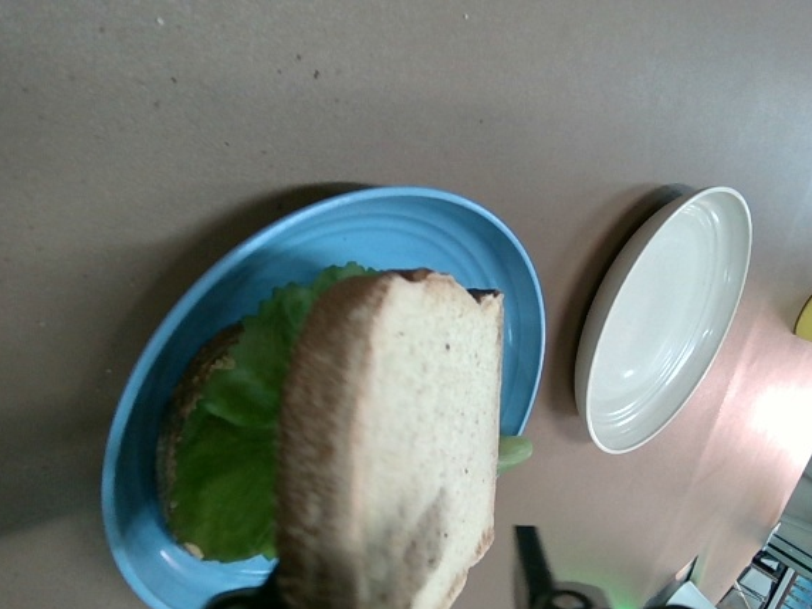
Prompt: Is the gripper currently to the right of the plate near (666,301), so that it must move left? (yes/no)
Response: No.

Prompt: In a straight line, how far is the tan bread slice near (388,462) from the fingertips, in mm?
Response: About 69 mm.

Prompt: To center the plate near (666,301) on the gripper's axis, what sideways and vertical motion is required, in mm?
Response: Right: 169 mm and up: 74 mm.

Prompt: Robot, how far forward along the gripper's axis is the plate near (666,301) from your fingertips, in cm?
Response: About 25.7 cm.

